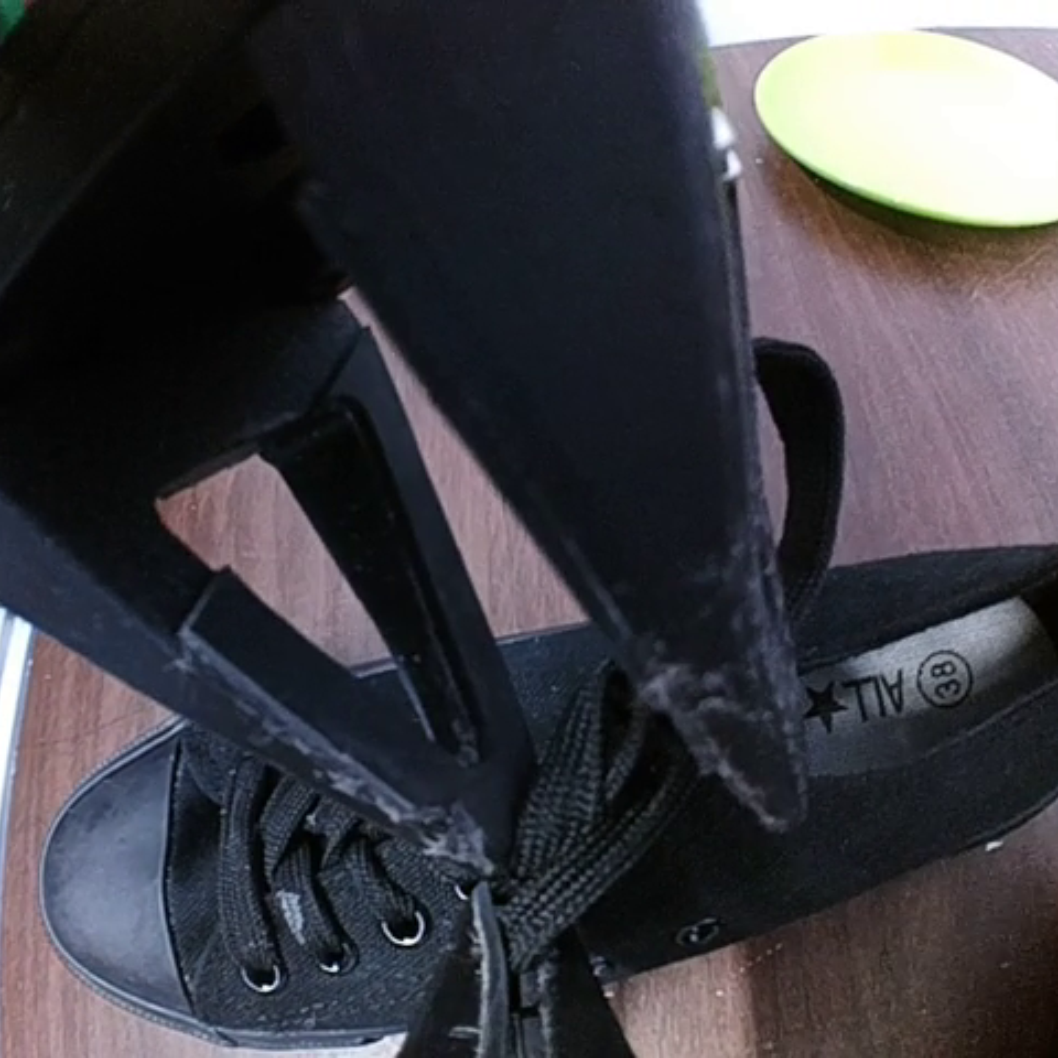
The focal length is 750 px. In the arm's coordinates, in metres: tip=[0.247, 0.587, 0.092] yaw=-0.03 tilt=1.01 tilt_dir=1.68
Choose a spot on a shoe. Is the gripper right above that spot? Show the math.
Shoe: pixel (964, 671)
Where the gripper would land: (586, 936)
Offset right in the image ≈ 0.089 m
Offset up in the image ≈ 0.044 m
Image right, in the arm's axes = (cos(yaw), sin(yaw)) = (cos(-0.03), sin(-0.03)) = (1.000, -0.030)
Image up, in the arm's axes = (-sin(yaw), cos(yaw)) = (0.030, 1.000)
Move = offset right × image right + offset up × image up = 0.089 × (1.000, -0.030) + 0.044 × (0.030, 1.000) = (0.090, 0.041) m
Goal = tip + move = (0.247, 0.587) + (0.090, 0.041) = (0.337, 0.628) m
Distance to move = √(0.090² + 0.041²) = 0.099 m
Lined up (within 0.02 m)? 0.099 ≥ 0.02, so no
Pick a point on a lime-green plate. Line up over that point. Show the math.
Lime-green plate: pixel (940, 126)
Where the gripper would land: (586, 936)
Offset right in the image ≈ 0.177 m
Offset up in the image ≈ 0.266 m
Image right, in the arm's axes = (cos(yaw), sin(yaw)) = (cos(-0.03), sin(-0.03)) = (1.000, -0.030)
Image up, in the arm's axes = (-sin(yaw), cos(yaw)) = (0.030, 1.000)
Move = offset right × image right + offset up × image up = 0.177 × (1.000, -0.030) + 0.266 × (0.030, 1.000) = (0.185, 0.261) m
Goal = tip + move = (0.247, 0.587) + (0.185, 0.261) = (0.432, 0.848) m
Distance to move = √(0.185² + 0.261²) = 0.320 m
Lined up already (within 0.02 m)? 0.320 ≥ 0.02, so no
